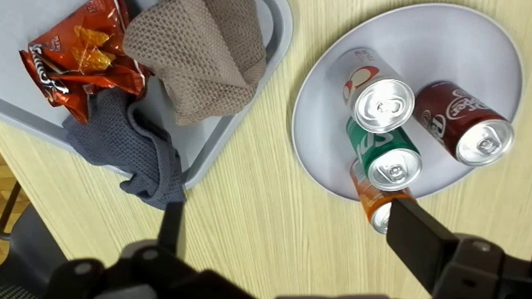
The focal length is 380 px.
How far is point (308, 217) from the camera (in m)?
0.577
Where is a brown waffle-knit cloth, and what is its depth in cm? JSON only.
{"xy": [193, 38], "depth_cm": 33.6}
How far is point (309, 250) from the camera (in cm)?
61.5
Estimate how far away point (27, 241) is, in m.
1.022
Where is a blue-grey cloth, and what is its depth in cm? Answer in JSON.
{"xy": [119, 141], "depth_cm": 42.0}
